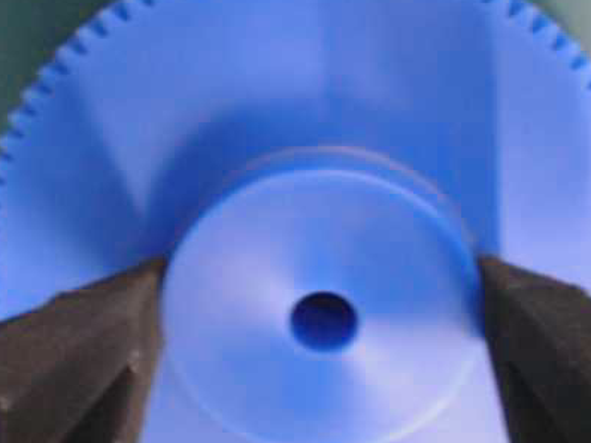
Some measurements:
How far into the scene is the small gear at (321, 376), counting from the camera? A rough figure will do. It's about 16 cm away.
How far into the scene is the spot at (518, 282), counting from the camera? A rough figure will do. It's about 14 cm away.
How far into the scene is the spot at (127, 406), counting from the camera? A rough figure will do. It's about 14 cm away.
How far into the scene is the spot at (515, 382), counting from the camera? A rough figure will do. It's about 14 cm away.
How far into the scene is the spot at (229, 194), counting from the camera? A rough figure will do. It's about 15 cm away.
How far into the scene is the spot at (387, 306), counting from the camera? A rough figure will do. It's about 15 cm away.
